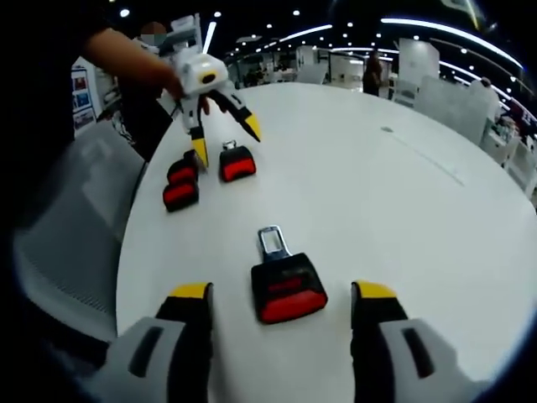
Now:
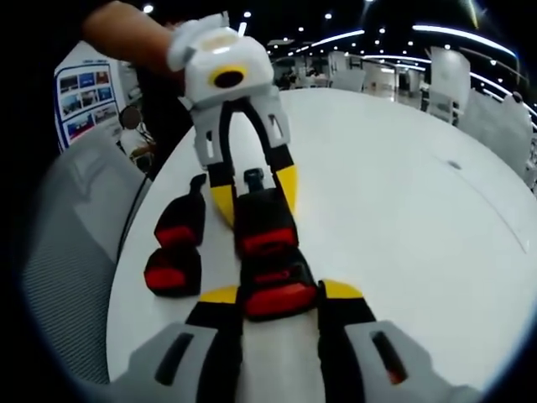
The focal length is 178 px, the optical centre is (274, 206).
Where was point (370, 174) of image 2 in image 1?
[309, 138]
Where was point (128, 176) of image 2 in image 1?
[131, 159]
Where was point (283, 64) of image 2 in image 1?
[250, 60]
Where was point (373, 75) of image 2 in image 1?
[342, 67]
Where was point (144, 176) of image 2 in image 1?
[143, 159]
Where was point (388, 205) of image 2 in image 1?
[319, 152]
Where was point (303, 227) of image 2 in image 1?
[261, 166]
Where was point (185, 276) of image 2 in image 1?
[193, 188]
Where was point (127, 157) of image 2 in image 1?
[129, 143]
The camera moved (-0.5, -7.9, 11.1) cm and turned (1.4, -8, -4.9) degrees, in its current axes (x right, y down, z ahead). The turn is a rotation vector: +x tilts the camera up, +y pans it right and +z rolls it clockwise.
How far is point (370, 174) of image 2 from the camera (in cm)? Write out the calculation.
Same point in image 1: (309, 138)
Lens distortion: too large to triangulate
Depth by eye ≈ 22.6 cm
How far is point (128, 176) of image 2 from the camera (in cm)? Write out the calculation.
Same point in image 1: (131, 159)
Lens distortion: too large to triangulate
Depth by eye ≈ 26.6 cm
